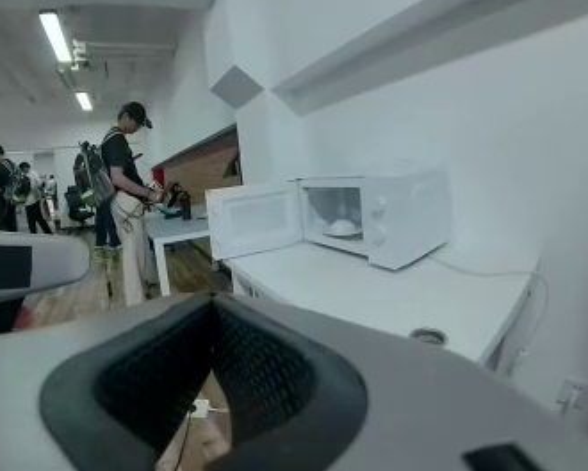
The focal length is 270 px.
Question: Which is further into the scene, point (318,106) or point (182,286)?
Answer: point (182,286)

Question: Point (255,147) is how far from the camera? [feet] Number only.
Answer: 4.7

Question: please estimate depth for point (184,279)
[feet] Number only.
Answer: 8.8

Question: Identify the one closer to the camera: point (125,227) or point (262,345).
Answer: point (262,345)

Question: Where along the depth axis is point (45,120), counting from the camera? [feet] Number only.
Answer: 11.2

Question: what is distance between point (182,286) and point (318,106)
[feet] Number only.
Answer: 6.8

Question: What is the direct line distance between point (125,227) and point (255,147)? [feet] Number only.
Answer: 3.7

